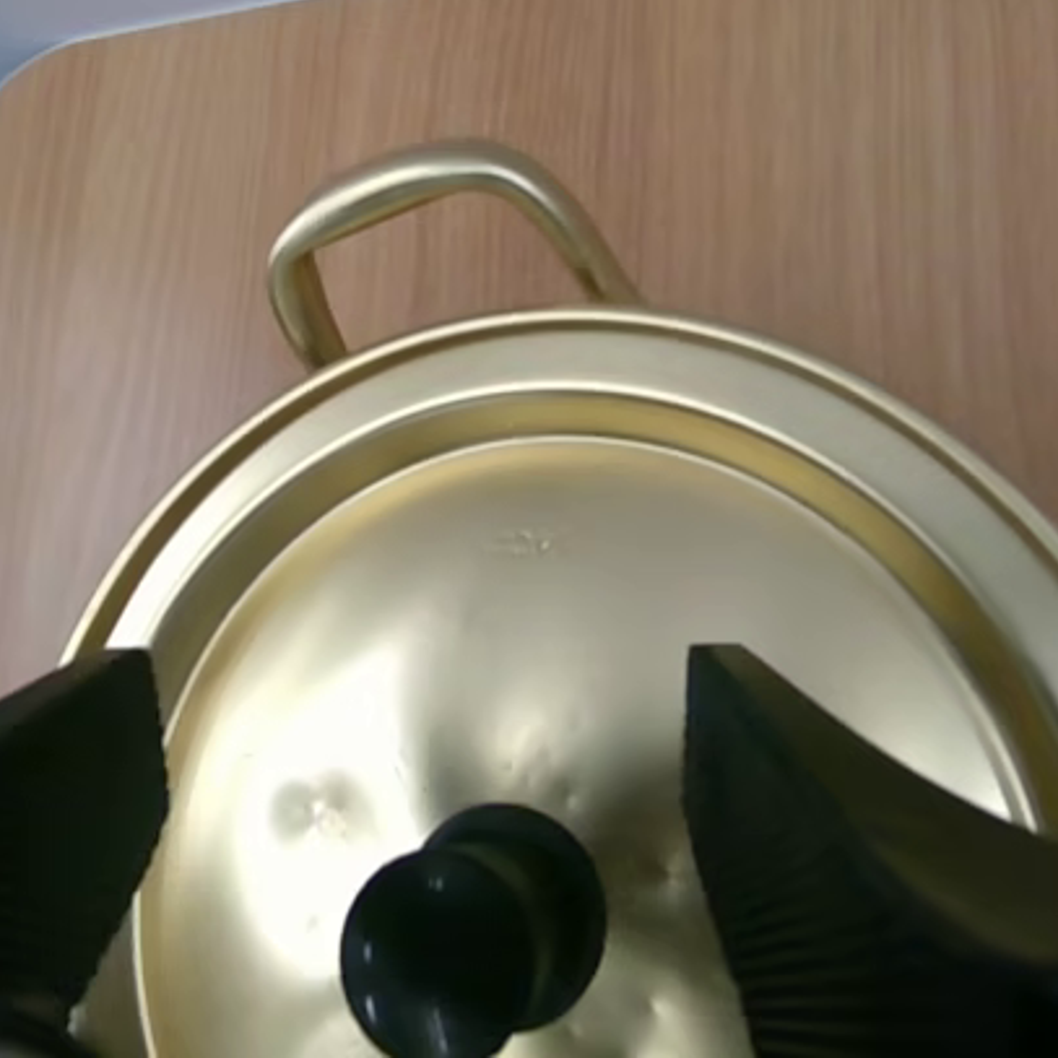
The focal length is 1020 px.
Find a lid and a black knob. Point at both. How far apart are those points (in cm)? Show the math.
Lid: at (539, 565), depth ≈ 15.1 cm
Black knob: at (474, 942), depth ≈ 11.1 cm
Offset across the image ≈ 3.7 cm
Depth offset = 15.1 − 11.1 = 4.0 cm
Distance = √(offset across the image² + depth offset²) = √(3.7² + 4.0²) = 5.4 cm
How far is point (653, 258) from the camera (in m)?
0.23
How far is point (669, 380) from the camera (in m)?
0.14
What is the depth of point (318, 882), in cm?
14.8
